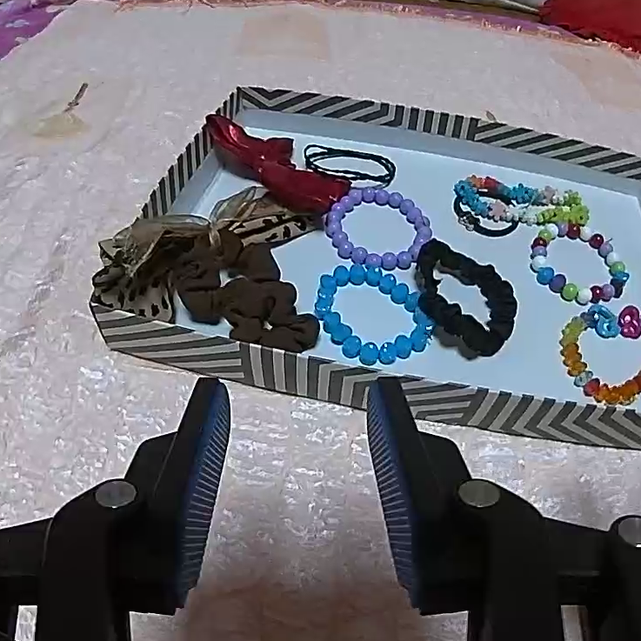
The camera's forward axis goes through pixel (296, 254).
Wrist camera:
Q1. If the camera's axes are x right, y down, z forward, what are the coordinates of the black scrunchie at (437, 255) relative to the camera, in inches?
A1. (3.1, 0.0, 11.7)

